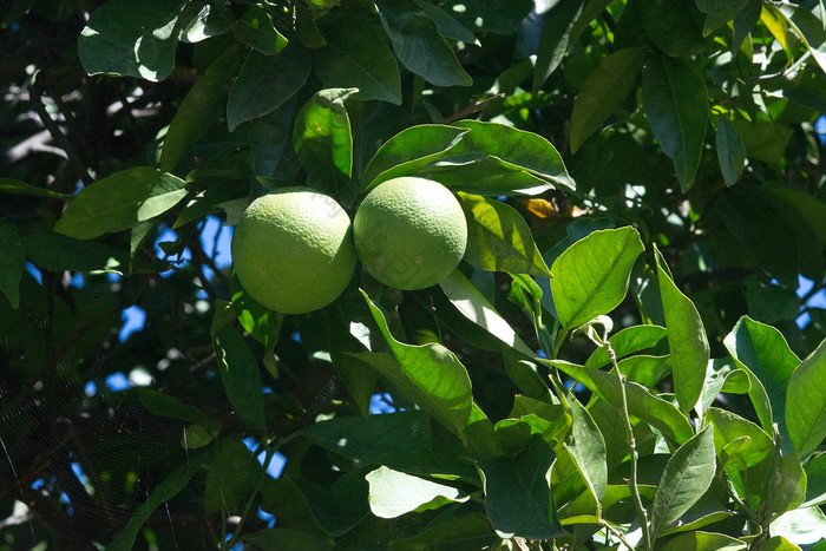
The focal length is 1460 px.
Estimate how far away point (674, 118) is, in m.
1.043
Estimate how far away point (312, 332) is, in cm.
102.5
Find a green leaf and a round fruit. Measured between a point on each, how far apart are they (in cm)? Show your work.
Green leaf: at (683, 339), depth ≈ 82.4 cm
Round fruit: at (294, 250), depth ≈ 79.4 cm
Gap in the image plane ≈ 22.3 cm
Depth gap = 82.4 − 79.4 = 3.0 cm
Distance = √(gap in the image plane² + depth gap²) = √(22.3² + 3.0²) = 22.5 cm
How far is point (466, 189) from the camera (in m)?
0.864
